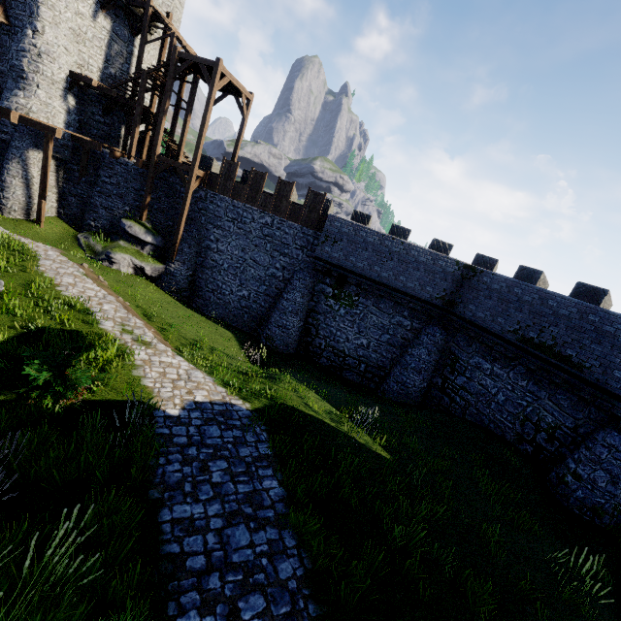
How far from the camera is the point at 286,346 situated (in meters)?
19.0

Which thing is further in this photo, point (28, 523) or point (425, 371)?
point (425, 371)

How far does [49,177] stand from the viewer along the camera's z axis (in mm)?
18734

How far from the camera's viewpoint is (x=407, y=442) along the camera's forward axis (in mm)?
11250

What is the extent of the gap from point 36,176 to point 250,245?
45.0ft

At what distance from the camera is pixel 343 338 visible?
762 inches

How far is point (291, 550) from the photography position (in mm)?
5918

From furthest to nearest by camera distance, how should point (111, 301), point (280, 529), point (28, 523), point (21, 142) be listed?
point (21, 142) > point (111, 301) > point (280, 529) > point (28, 523)

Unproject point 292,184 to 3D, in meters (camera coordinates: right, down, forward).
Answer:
(-1.07, -7.51, 18.55)

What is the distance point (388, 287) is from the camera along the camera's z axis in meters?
17.6

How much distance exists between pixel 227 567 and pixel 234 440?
9.87ft

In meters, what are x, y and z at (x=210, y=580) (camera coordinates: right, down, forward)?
(-1.62, 4.37, 5.02)

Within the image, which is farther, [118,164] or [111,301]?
[118,164]

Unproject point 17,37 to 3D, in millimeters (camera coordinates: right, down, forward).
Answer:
(-17048, -15917, 18094)

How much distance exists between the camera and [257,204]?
763 inches

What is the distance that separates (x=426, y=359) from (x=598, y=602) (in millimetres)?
10360

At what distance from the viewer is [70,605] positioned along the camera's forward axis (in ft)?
12.7

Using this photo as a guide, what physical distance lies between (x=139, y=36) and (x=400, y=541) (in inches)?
1303

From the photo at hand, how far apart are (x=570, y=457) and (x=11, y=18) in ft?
117

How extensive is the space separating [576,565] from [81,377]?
542 inches

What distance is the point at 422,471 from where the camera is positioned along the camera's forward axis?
973 cm

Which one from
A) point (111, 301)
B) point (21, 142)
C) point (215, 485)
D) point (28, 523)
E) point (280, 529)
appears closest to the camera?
point (28, 523)

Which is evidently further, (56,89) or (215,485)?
(56,89)
